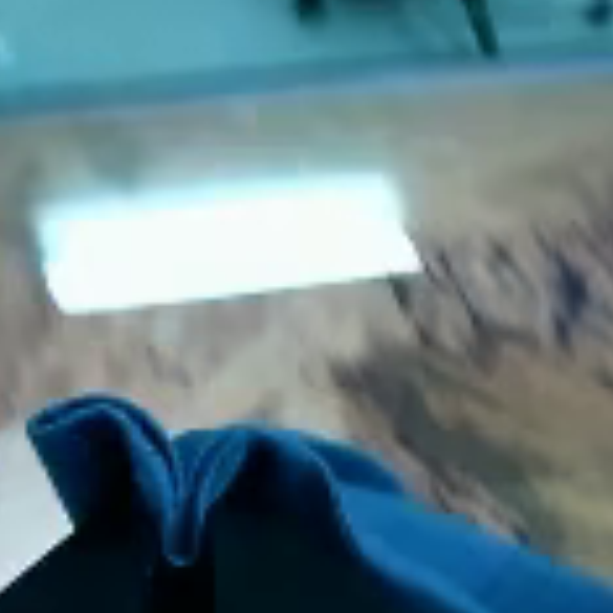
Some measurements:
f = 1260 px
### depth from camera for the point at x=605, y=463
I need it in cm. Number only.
89.6

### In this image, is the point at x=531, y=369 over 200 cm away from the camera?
no

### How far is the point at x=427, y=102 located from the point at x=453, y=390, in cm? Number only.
32.6

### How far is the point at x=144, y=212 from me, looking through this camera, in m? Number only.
0.997

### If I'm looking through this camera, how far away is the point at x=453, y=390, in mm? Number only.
922

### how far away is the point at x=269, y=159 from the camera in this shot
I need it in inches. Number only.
41.7

